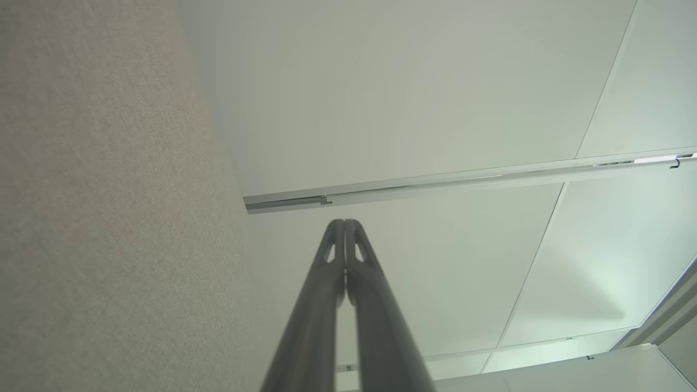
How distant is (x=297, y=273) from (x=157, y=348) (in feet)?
2.541

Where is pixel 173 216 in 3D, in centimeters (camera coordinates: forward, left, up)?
(22.5, 14.8, -0.7)

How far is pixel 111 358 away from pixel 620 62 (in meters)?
1.019

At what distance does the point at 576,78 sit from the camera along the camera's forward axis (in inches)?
24.55

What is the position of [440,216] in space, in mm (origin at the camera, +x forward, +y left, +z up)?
(846, -294, -28)

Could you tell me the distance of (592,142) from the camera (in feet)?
2.370

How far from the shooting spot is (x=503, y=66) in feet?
1.991

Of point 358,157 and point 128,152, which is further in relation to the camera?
point 358,157

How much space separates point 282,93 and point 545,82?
2.064ft

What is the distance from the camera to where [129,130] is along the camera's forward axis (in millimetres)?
188

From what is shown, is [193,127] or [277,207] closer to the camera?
[193,127]

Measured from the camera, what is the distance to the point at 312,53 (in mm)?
565

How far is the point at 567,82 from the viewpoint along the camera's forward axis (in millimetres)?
629

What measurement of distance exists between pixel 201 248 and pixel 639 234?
138.3 cm

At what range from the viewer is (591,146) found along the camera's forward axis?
730 millimetres

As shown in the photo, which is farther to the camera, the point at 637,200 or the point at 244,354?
the point at 637,200

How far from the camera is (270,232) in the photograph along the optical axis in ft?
2.790

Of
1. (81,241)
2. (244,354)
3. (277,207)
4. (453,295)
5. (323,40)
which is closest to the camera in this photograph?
(81,241)

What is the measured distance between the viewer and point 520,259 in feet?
3.146

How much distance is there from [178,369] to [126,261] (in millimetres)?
101

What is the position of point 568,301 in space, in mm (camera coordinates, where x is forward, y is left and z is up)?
(1111, -950, -400)

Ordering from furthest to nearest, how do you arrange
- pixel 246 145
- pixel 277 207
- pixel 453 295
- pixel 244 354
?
pixel 453 295, pixel 277 207, pixel 246 145, pixel 244 354

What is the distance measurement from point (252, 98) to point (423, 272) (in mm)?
785
